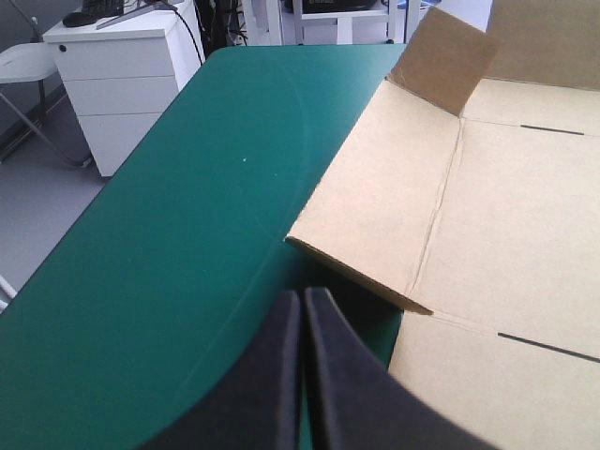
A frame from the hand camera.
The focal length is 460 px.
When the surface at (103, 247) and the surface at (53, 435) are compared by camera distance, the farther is the surface at (103, 247).
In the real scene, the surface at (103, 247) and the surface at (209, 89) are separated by 31 centimetres, point to point.
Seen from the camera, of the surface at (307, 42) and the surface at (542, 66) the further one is the surface at (307, 42).
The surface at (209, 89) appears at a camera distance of 64 centimetres.
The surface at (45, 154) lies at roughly 216 centimetres from the camera.
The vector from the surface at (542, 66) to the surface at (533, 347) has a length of 32 centimetres.
